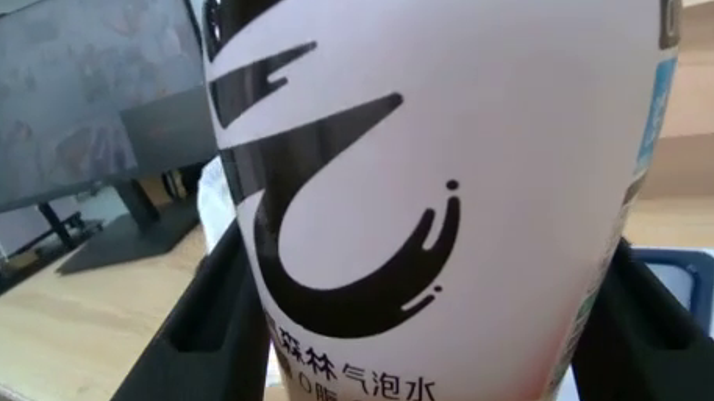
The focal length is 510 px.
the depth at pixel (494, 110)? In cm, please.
Close to 5.7 centimetres.
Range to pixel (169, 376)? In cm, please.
The camera is 7.6 centimetres from pixel (169, 376).
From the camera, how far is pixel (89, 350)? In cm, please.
Pixel (89, 350) sits about 59.0 centimetres away.
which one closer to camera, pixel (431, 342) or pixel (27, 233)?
The nearer one is pixel (431, 342).
